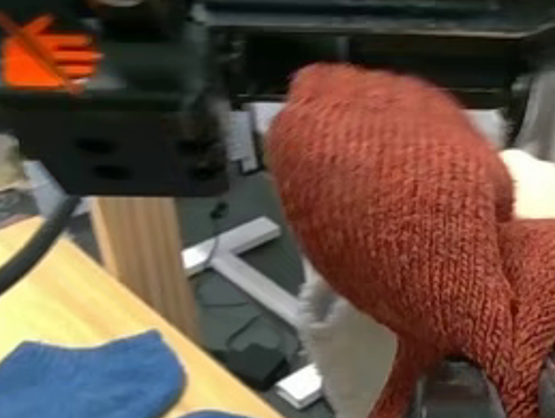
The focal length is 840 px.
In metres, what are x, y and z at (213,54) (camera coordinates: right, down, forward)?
(-0.009, -0.023, 0.130)

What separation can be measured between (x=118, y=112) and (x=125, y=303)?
41.6cm

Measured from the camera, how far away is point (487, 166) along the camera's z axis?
0.103m

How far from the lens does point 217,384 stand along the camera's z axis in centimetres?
46.0

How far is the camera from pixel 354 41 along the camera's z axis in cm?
13.2

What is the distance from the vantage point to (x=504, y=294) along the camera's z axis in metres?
0.093

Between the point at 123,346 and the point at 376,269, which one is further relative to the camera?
the point at 123,346

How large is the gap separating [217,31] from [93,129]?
0.023 metres

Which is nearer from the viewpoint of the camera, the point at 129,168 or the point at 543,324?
the point at 543,324

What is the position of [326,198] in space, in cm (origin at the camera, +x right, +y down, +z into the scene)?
(0.6, -0.1, 10.4)

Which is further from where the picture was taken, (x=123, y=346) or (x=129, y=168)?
(x=123, y=346)

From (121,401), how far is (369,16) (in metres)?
0.353

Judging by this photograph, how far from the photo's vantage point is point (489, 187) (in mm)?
100

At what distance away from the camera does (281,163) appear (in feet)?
0.365

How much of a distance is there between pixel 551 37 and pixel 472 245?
0.165ft

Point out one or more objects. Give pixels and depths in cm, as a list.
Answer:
- rust-red sock (457, 217): 9.6 cm

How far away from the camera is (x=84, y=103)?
0.415 feet

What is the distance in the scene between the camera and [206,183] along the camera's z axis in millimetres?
145
